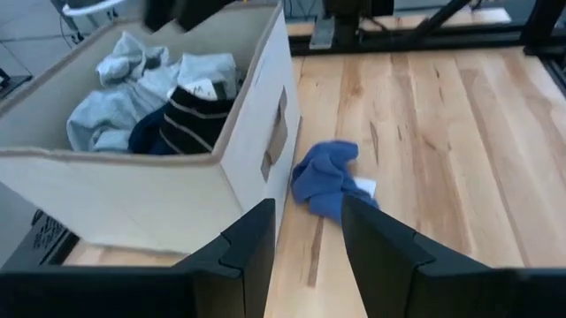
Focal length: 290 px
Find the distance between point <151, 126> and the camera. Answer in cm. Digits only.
33.3

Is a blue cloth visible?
Yes

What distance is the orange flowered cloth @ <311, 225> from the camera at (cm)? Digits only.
No orange flowered cloth in view

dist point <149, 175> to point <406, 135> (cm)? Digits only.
41.2

